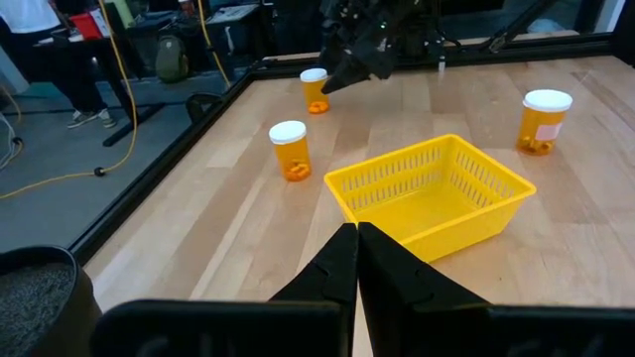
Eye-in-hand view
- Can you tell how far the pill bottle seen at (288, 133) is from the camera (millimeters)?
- 378 millimeters
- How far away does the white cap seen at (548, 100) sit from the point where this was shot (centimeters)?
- 35.4 centimeters
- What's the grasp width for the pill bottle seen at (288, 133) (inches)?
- 1.5 inches
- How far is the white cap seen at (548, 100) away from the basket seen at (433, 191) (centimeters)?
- 16.4 centimeters
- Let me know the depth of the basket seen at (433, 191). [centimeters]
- 35.5 centimeters
